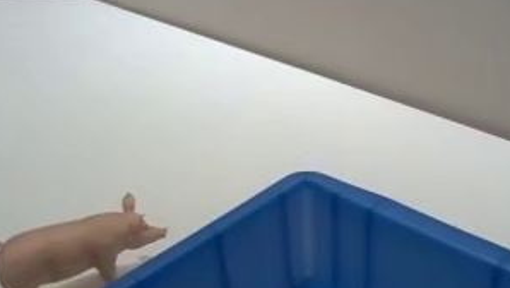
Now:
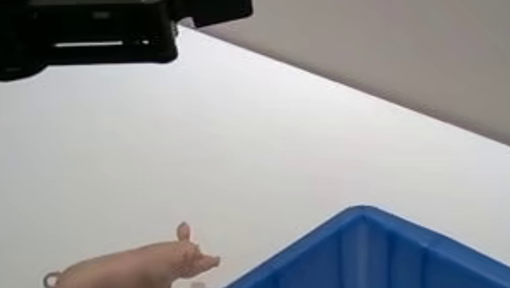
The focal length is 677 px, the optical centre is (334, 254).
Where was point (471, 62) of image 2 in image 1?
[415, 39]
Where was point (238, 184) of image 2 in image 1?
[185, 161]
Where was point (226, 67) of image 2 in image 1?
[172, 49]
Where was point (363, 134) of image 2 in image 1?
[310, 112]
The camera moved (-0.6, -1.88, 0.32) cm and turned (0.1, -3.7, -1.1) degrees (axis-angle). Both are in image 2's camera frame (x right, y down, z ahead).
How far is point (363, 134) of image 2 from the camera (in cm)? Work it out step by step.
In image 1: (310, 112)
Lens distortion: small
Corrected for the turn = (310, 112) rotated by (-0.1, 3.7, 1.1) degrees = (356, 113)
Disparity in y = 113 - 134 = -21 px
Pixels from centre = 113 - 254 = -141 px
Depth = (focal length * move down - pixels from centre * move ahead) / disparity = (677 * (-1.88) - (-141) * 0.32) / (-21) = (-1272.76 - (-45.12)) / (-21) = -1227.64 / (-21) = 58.5 cm
